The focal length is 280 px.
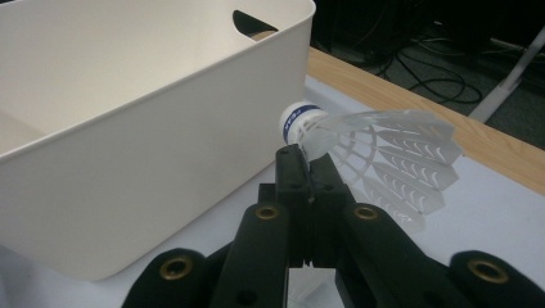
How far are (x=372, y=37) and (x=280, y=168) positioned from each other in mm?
1499

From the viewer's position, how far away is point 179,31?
32.0 centimetres

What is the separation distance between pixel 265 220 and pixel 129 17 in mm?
295

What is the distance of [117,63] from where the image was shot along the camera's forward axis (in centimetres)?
29.4

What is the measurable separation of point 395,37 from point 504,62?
2.062ft

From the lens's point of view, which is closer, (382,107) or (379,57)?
(382,107)

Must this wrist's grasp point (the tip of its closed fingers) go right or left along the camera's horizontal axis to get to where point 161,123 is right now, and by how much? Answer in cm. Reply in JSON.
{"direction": "left", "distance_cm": 7.0}

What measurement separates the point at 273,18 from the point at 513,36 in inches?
73.49

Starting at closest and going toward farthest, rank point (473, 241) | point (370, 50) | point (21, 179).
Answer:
point (21, 179)
point (473, 241)
point (370, 50)

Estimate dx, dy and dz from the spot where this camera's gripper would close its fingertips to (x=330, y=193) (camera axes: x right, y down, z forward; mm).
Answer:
(7, 4, -35)

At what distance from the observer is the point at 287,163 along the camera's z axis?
9.5 cm

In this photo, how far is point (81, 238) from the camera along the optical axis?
16.8 cm

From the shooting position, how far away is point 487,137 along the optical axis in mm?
344

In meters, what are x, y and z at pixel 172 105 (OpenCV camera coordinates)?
(-0.055, -0.026, 0.154)

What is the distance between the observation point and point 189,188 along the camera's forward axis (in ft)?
0.689

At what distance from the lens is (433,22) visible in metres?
1.771

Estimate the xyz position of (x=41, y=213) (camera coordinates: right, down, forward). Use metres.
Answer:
(-0.116, 0.030, 0.140)

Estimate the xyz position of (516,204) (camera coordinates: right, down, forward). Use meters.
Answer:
(0.229, 0.048, 0.260)

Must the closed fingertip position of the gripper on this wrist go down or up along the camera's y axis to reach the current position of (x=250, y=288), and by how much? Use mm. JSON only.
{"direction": "down", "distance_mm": 18}

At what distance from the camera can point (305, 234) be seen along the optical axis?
0.262 feet

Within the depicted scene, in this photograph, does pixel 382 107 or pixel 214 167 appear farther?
pixel 382 107

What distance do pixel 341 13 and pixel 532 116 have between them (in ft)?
3.223

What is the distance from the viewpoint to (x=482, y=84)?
1.398 m

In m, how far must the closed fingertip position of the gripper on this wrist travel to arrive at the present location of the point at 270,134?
0.138

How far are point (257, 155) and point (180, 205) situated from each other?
0.260ft

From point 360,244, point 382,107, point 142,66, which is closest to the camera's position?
point 360,244
